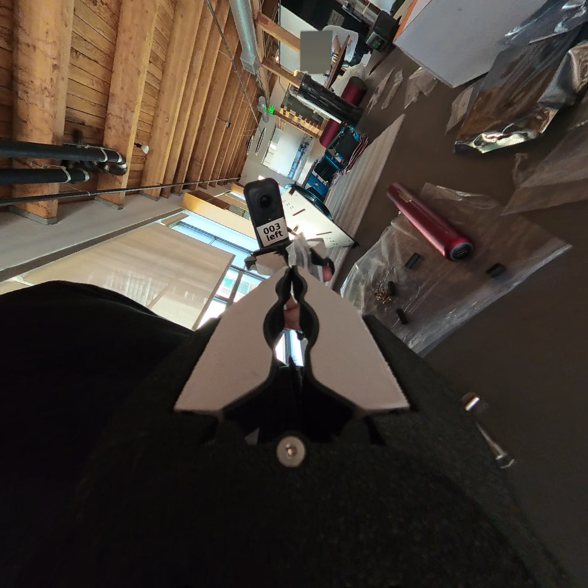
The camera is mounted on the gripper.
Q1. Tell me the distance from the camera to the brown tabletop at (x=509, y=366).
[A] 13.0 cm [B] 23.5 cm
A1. [A]

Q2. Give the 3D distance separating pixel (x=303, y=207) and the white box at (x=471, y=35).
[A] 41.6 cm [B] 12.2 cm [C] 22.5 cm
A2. [C]

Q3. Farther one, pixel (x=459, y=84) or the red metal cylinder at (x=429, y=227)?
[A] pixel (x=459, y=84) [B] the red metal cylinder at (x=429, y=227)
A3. [A]

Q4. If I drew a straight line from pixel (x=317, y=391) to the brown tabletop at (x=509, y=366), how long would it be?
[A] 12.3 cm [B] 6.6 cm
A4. [A]

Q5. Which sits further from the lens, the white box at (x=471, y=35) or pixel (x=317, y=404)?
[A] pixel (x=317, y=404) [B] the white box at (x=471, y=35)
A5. [B]

